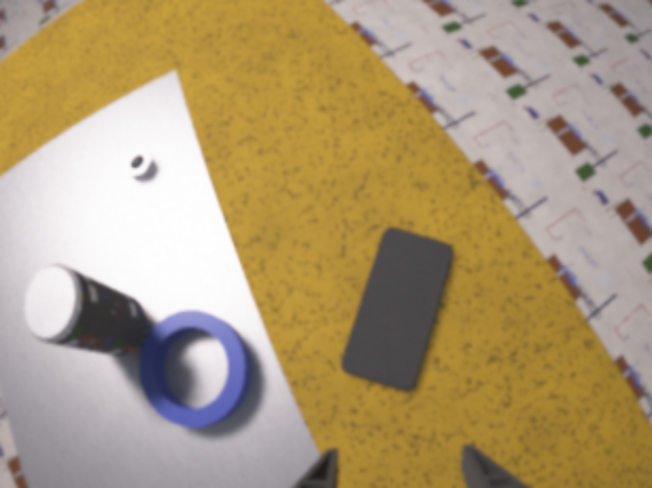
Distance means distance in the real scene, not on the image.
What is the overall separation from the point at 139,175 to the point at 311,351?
275mm

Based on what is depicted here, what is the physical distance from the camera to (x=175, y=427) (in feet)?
1.264

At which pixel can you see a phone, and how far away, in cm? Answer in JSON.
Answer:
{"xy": [398, 308], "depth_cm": 39.1}

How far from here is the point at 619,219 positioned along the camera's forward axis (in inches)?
46.62

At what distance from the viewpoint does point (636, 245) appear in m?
1.150

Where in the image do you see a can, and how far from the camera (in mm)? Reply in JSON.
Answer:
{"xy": [83, 312], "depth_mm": 315}

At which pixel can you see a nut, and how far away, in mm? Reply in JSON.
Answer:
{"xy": [136, 162], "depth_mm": 482}

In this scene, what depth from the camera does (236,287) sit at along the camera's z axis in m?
0.423

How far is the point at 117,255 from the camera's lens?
0.452 meters

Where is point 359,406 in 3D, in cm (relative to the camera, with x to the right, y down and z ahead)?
(2.9, 14.5, 37.4)

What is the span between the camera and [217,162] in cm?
47.4

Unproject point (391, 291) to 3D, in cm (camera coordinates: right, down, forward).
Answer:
(6.0, 4.4, 39.7)

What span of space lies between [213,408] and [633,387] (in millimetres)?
1221

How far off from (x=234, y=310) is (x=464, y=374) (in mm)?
224

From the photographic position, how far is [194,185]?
467 millimetres

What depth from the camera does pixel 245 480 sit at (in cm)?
36.2
